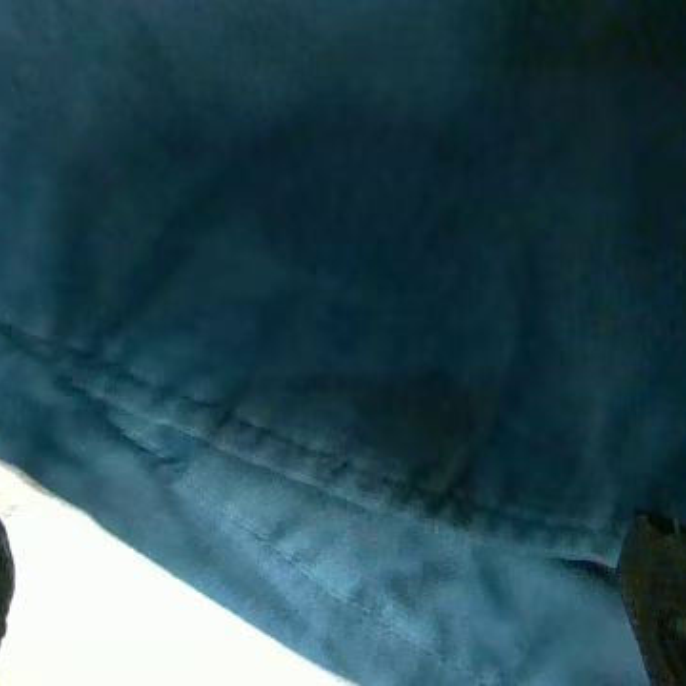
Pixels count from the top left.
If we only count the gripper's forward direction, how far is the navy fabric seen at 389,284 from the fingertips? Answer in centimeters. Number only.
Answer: 2.7
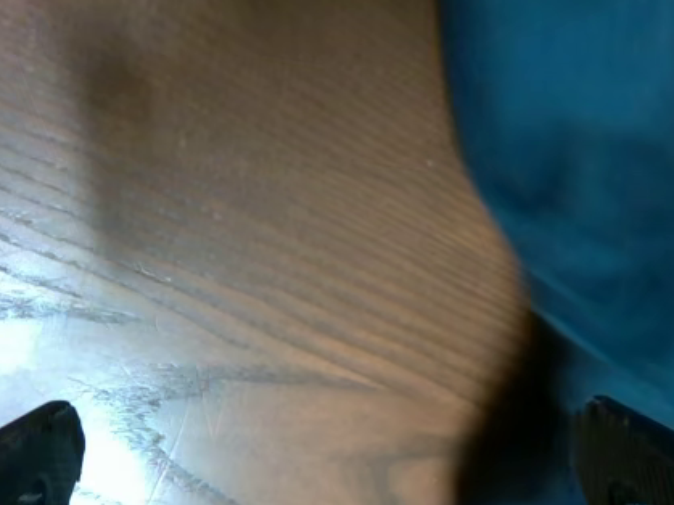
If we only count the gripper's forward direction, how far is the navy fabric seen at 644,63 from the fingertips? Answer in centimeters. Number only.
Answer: 18.2
